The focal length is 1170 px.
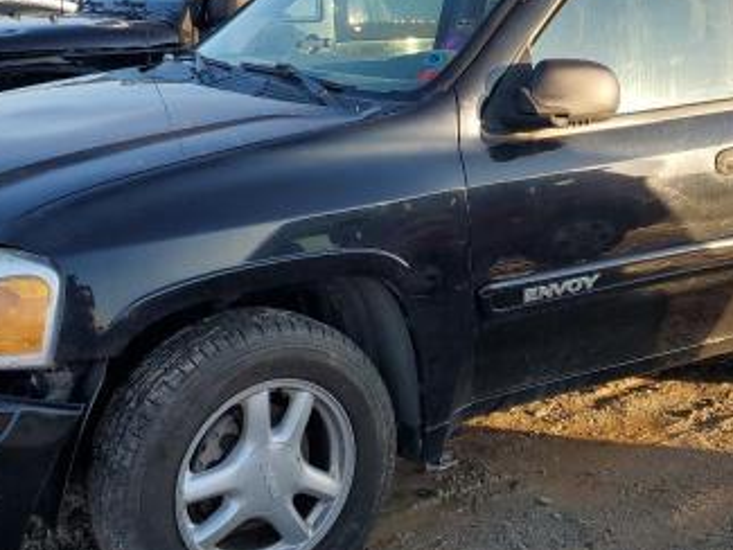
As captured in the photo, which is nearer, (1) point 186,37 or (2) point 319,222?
(2) point 319,222

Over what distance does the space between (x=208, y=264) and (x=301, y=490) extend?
680 mm

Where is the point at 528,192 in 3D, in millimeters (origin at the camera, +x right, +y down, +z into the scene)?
(456, -231, 3256)

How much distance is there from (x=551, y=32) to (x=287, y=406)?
1.34 m

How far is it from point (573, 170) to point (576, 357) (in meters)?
0.58

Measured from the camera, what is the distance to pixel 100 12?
8347 mm

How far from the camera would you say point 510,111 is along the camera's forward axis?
3208 millimetres

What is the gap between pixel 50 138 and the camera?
3154 millimetres

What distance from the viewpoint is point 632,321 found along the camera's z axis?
358 centimetres

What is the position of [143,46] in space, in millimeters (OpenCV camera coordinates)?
(-1396, -1436, 7358)

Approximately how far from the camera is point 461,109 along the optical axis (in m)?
3.21

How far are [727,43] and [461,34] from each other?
0.97m

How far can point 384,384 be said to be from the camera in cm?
323

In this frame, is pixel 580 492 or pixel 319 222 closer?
pixel 319 222

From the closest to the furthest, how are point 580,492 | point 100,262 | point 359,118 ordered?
point 100,262
point 359,118
point 580,492

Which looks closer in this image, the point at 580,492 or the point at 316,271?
the point at 316,271

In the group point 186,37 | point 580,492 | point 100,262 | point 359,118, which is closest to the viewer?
point 100,262

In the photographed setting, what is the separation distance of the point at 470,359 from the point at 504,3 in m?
1.04

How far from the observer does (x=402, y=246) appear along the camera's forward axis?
121 inches

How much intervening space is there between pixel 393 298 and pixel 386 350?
0.17 metres

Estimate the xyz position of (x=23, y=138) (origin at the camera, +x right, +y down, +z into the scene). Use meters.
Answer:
(-0.92, -0.37, 3.18)

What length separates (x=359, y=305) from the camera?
3.19m

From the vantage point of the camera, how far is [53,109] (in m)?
3.53
